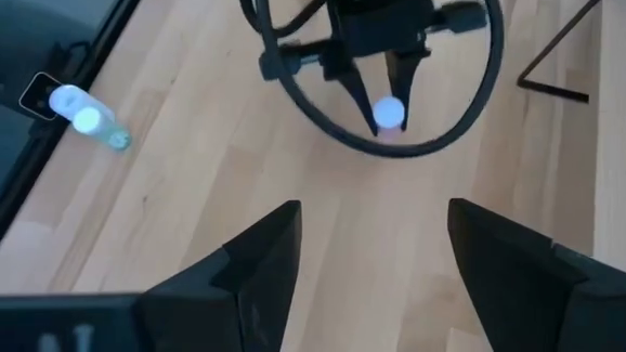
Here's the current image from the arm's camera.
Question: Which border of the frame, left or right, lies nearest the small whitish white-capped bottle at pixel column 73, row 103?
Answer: left

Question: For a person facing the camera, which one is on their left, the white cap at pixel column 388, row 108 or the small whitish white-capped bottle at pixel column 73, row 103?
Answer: the white cap

